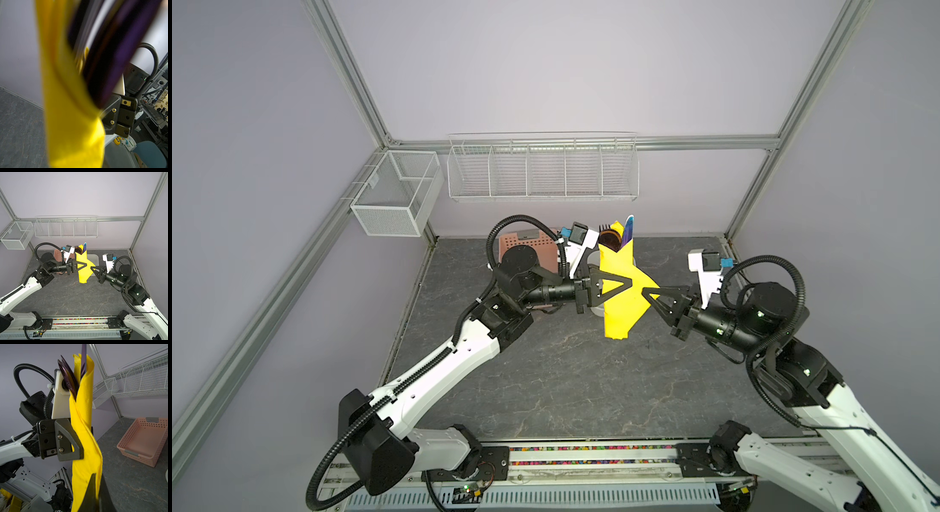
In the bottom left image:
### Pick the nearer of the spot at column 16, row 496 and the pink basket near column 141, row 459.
The pink basket near column 141, row 459

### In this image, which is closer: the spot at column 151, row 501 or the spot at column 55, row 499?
The spot at column 151, row 501

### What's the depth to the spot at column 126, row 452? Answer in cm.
50 centimetres

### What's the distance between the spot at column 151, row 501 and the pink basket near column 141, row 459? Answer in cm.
17 centimetres

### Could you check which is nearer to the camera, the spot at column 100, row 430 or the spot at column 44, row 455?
The spot at column 44, row 455

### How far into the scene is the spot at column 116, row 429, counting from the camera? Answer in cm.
84 centimetres

